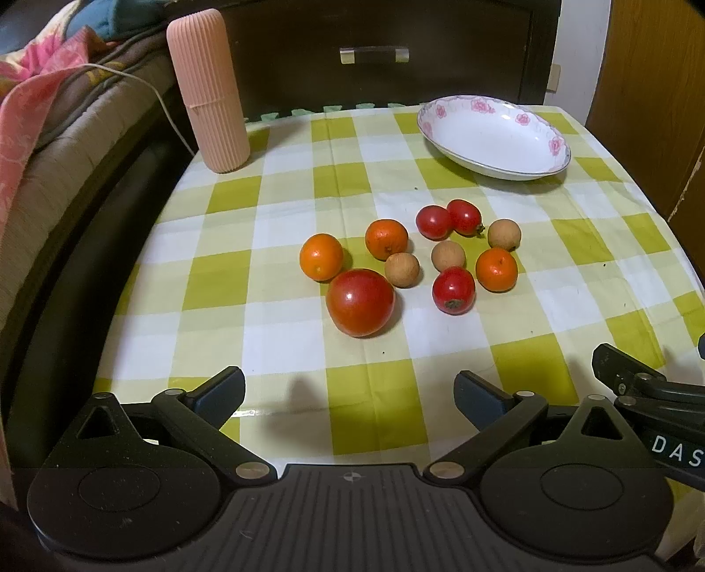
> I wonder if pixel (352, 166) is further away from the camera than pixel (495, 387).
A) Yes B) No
A) Yes
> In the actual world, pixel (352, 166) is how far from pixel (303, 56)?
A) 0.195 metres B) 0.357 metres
A) 0.195 metres
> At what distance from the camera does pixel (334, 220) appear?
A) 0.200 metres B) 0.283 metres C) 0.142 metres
B) 0.283 metres
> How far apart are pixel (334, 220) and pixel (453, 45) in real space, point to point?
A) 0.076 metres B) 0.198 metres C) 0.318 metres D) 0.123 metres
C) 0.318 metres
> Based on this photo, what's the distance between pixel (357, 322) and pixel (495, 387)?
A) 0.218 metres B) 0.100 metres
B) 0.100 metres
